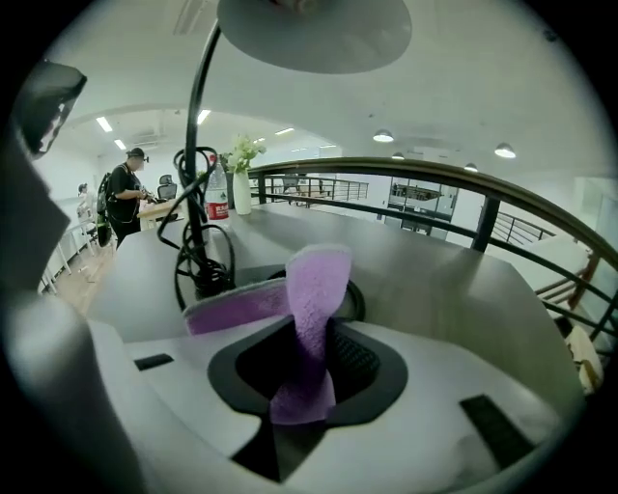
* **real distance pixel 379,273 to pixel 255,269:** 8.5 inches
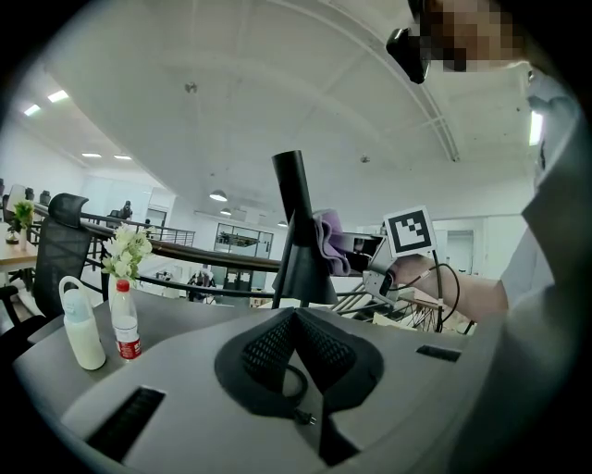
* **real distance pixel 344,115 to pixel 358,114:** 9.6 inches
